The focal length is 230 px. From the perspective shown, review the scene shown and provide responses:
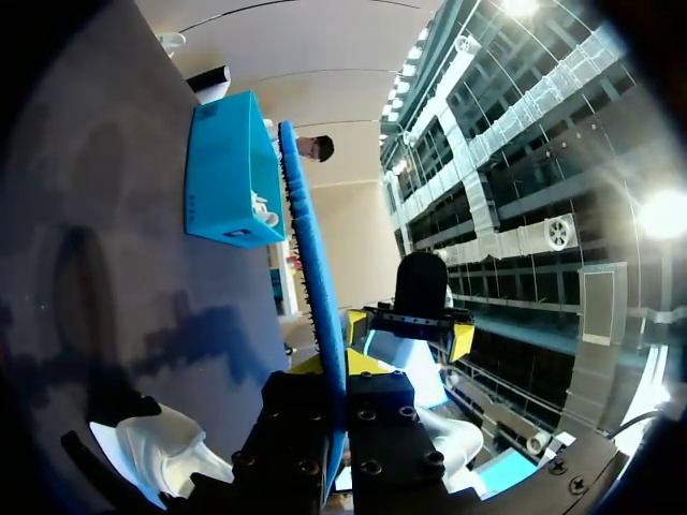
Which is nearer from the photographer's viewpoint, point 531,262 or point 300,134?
point 300,134

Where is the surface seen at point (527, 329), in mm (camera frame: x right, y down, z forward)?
(3837, 1390, 3364)

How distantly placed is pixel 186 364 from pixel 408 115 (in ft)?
23.826

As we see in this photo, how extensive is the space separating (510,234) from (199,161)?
477.2cm

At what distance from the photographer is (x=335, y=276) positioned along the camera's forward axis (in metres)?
2.443

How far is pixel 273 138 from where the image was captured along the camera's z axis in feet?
4.787

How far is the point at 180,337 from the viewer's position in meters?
0.278

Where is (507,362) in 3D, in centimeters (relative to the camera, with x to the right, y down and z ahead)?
(407.3, 245.0, 409.0)

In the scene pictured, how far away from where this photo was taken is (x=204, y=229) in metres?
0.351

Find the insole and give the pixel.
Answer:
(312, 258)

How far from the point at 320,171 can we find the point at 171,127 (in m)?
2.437

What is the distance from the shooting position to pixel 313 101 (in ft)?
5.622

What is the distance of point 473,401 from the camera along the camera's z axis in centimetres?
457.5

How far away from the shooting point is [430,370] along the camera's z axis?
1.681 m

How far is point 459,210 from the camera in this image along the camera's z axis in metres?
5.226

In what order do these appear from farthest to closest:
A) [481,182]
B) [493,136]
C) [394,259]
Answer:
[481,182] > [493,136] > [394,259]

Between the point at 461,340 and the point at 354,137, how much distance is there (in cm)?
257.7

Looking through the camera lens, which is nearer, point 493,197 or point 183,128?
point 183,128
